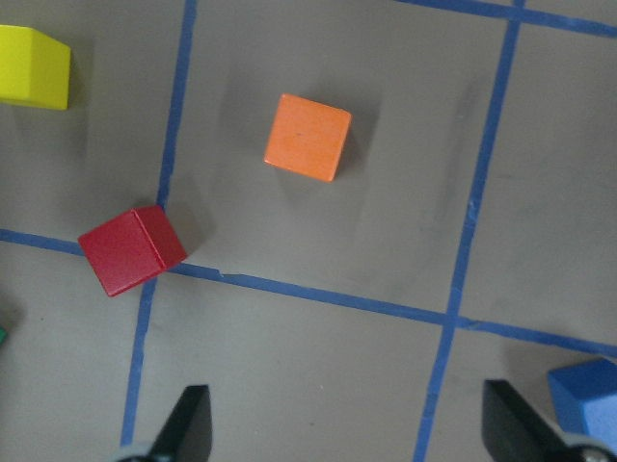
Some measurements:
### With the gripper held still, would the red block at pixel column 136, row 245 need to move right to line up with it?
Yes

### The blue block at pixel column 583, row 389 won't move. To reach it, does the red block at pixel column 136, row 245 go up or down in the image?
Down

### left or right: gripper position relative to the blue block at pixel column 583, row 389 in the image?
Left

